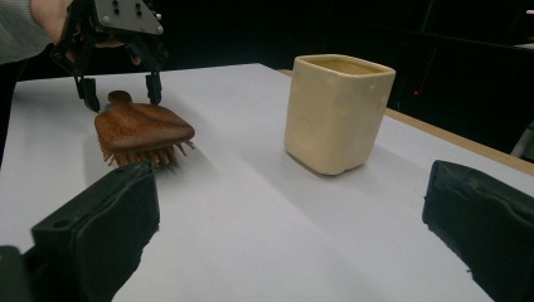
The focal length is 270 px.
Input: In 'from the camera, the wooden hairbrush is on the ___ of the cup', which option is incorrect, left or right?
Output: right
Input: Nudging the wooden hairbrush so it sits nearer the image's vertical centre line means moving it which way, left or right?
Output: right
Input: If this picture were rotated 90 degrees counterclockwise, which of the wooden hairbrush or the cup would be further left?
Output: the cup
